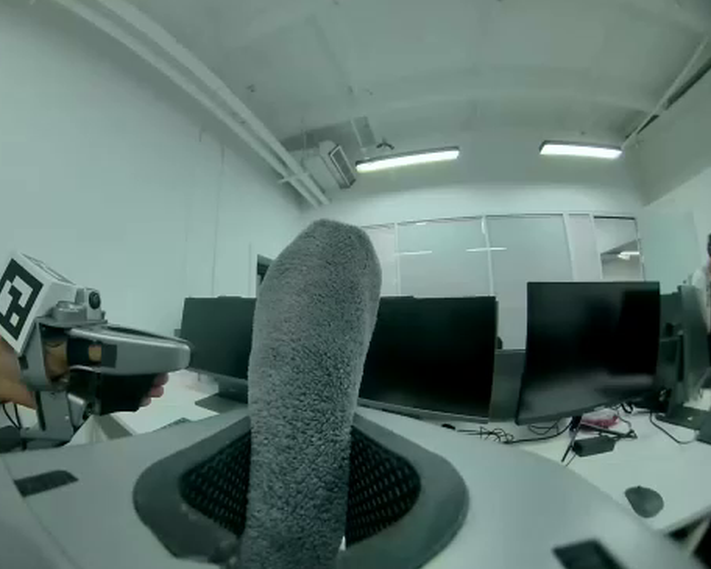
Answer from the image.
Taking 0.06 m as the threshold, is the cloth near x=304, y=390 beyond it from the camera?
yes
How far away from the viewer does pixel x=420, y=156 sit?
about 2.55 m
Is it pixel x=485, y=304 or pixel x=432, y=295 that's closer to the camera?
pixel x=485, y=304
